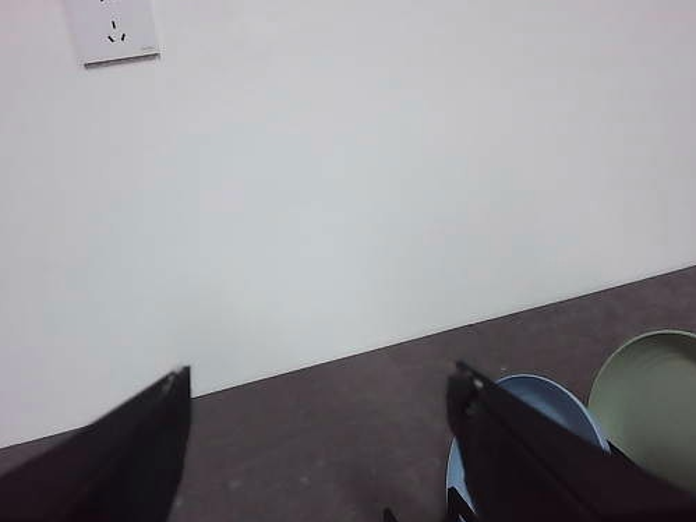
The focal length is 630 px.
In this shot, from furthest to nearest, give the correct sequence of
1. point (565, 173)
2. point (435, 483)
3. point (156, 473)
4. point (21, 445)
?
1. point (565, 173)
2. point (21, 445)
3. point (435, 483)
4. point (156, 473)

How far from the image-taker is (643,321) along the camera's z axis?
952 mm

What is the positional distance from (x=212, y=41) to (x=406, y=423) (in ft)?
1.726

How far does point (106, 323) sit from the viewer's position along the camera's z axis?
82.3 cm

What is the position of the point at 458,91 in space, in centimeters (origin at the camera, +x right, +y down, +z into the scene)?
(14.8, -22.8, 85.8)

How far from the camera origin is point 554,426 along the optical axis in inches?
4.12

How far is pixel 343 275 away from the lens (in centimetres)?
90.7

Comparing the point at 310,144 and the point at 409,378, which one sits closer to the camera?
the point at 310,144

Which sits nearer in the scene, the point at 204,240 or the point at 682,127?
the point at 204,240

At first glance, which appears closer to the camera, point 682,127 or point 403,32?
point 403,32

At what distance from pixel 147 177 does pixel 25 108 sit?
0.503 feet

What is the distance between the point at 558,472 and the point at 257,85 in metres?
0.748

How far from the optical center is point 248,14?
0.747m

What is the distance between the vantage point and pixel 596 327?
3.122ft

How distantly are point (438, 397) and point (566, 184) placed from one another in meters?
0.376

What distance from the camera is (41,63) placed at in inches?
27.61

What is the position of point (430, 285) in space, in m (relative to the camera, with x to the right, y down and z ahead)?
(0.123, 0.037, 0.957)

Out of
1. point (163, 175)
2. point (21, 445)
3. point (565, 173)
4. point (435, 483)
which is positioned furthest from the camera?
point (565, 173)

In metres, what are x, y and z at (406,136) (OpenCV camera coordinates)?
(0.079, -0.169, 0.861)

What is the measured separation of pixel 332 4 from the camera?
77.1 cm

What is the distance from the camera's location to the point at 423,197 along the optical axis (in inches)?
35.41

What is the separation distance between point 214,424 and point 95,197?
1.091 feet

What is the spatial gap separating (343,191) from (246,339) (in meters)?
0.251
